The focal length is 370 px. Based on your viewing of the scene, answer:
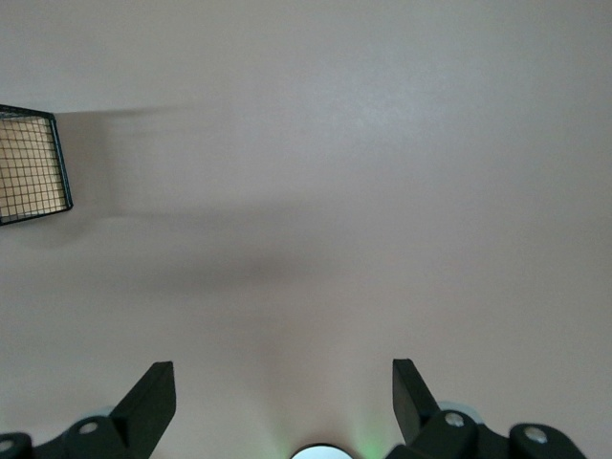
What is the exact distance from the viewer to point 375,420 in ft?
2.303

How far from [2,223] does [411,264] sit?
25.58 inches

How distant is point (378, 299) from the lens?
648 mm

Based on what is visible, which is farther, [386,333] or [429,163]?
[386,333]

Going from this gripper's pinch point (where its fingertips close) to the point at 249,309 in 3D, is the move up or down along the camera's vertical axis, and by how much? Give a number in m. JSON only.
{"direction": "down", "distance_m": 0.080}

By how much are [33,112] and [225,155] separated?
0.946 ft

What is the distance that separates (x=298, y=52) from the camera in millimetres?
564

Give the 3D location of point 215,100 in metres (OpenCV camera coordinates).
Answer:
(-0.146, -0.206, 0.582)

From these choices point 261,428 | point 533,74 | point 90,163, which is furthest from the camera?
point 261,428

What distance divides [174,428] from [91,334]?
0.801ft

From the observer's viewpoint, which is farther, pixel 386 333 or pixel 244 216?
pixel 386 333

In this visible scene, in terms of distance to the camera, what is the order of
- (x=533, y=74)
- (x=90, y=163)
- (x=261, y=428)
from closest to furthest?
(x=533, y=74), (x=90, y=163), (x=261, y=428)

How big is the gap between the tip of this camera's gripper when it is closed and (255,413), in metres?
0.621

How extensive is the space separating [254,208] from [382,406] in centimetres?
44.2

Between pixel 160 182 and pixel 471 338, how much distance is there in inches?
23.88

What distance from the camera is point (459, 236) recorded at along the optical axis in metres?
0.619

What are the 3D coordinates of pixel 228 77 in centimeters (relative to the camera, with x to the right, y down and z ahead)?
(-12.5, -23.9, 57.4)

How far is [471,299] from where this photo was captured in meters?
0.643

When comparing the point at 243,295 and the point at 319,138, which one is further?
the point at 243,295

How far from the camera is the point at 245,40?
0.562m

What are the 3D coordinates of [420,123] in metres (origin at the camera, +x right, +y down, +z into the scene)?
(0.176, -0.169, 0.581)

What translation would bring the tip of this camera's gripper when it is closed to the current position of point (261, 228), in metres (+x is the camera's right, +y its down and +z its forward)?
(-0.068, -0.065, 0.461)

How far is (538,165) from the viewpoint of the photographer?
59.0 centimetres

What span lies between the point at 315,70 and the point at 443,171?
259 millimetres

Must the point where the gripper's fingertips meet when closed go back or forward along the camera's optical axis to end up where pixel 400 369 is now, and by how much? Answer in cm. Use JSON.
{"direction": "back", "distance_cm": 2.3}

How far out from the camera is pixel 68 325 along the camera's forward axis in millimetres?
675

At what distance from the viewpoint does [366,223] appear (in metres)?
0.619
